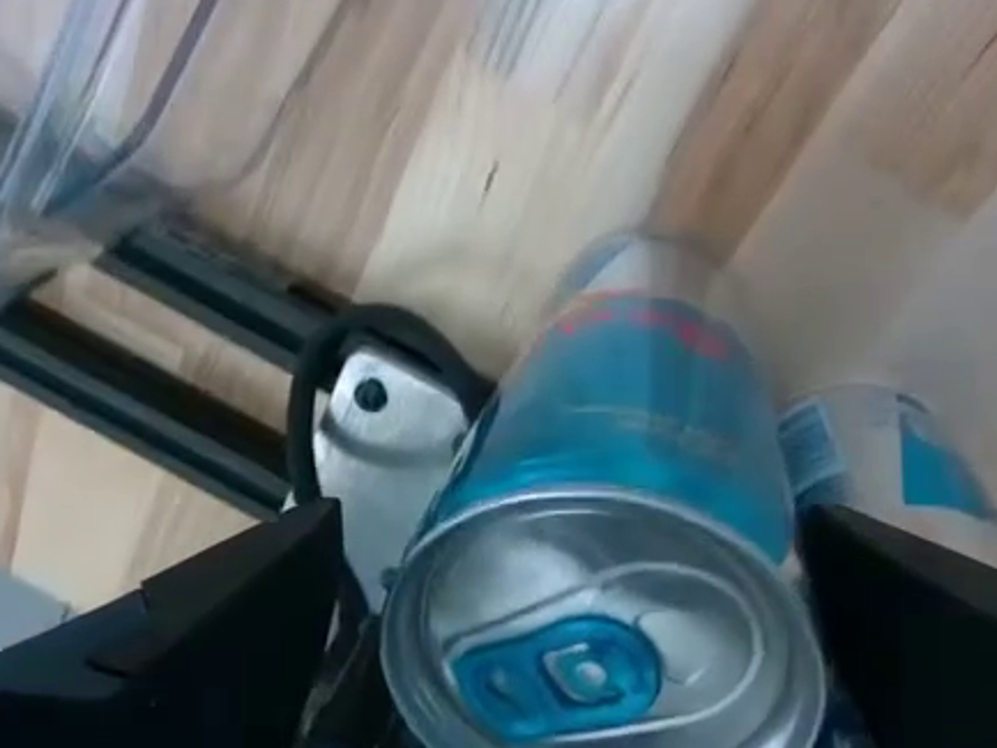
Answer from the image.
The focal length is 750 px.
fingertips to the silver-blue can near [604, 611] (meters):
0.025
